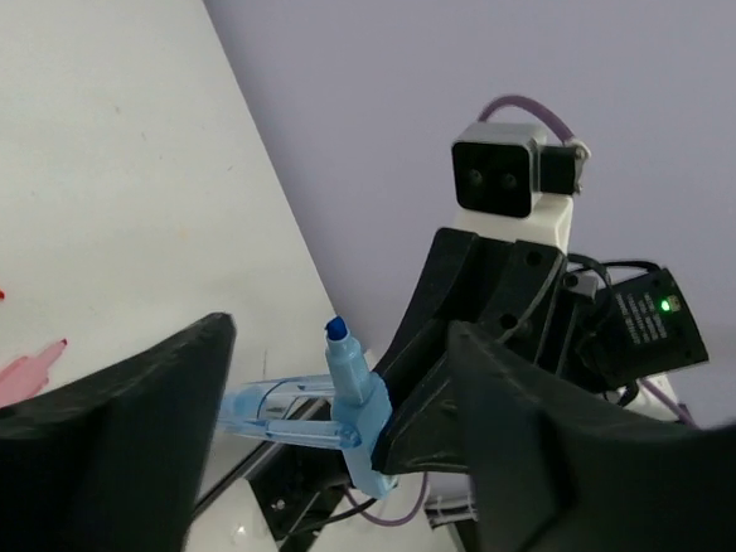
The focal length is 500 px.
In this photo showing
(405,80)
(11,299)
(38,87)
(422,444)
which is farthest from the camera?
(405,80)

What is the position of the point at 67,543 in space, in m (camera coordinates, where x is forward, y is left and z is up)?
(0.070, 0.043, -0.039)

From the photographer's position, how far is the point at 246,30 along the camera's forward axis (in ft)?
2.696

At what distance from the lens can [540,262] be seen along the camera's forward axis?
0.215 metres

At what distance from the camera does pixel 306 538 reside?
557 mm

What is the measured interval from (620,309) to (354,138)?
23.45 inches

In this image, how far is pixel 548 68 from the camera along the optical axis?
0.677m

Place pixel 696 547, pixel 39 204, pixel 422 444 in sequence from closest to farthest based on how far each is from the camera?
pixel 696 547, pixel 422 444, pixel 39 204

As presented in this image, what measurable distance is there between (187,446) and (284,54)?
0.810 meters

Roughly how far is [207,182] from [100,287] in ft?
0.788

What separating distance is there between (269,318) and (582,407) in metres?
0.586

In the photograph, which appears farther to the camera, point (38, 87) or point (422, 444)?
point (38, 87)

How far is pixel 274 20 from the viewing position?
80.2cm

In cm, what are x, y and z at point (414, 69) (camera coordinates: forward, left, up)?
(74.0, -6.9, 30.9)

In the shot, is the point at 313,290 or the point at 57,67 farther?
the point at 313,290

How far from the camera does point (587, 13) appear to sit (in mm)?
648

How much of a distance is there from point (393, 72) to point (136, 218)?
449mm

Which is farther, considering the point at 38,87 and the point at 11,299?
the point at 38,87

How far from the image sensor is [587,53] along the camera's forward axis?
0.657m

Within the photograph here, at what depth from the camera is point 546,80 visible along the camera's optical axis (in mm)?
681

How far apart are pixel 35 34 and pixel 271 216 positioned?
359 millimetres

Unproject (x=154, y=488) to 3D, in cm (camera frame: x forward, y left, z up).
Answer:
(9.3, 4.1, -4.1)

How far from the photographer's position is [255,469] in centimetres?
51.0
